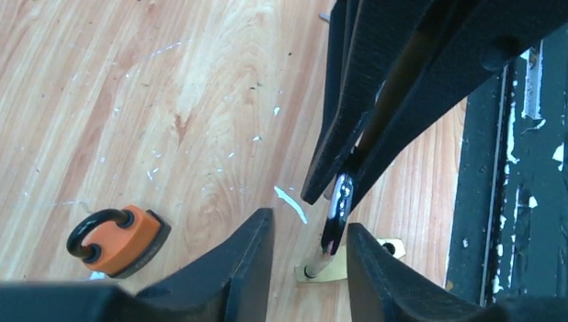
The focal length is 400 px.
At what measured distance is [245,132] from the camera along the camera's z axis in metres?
0.294

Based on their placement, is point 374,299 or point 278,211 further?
point 278,211

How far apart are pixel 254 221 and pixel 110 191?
18.6 centimetres

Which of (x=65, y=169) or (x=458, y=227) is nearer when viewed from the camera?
(x=458, y=227)

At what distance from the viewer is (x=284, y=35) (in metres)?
0.320

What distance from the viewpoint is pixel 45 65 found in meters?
0.325

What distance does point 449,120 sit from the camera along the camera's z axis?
0.286 meters

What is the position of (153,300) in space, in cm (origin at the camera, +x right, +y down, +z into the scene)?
(-2.4, 2.6, 7.4)

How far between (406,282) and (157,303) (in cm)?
5.1

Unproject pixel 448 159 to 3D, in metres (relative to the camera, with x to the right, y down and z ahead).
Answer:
(0.117, -0.001, 0.276)

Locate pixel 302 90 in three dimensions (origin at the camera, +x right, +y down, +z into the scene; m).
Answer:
(0.015, -0.053, 0.302)

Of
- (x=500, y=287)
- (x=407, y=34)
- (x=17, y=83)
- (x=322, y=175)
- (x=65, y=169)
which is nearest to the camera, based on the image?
(x=407, y=34)

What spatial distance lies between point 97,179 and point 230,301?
24.5cm

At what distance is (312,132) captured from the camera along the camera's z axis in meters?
0.290

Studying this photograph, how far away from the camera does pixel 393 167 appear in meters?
0.277

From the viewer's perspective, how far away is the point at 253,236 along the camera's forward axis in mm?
122

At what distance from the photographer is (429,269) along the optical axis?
0.252 m

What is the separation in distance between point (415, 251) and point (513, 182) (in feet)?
0.286

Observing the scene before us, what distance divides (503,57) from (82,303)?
0.098m

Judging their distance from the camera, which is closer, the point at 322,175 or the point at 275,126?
the point at 322,175

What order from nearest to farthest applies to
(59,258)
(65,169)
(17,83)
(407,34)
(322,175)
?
(407,34) → (322,175) → (59,258) → (65,169) → (17,83)

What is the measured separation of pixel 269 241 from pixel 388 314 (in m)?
0.059

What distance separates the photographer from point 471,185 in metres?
0.273
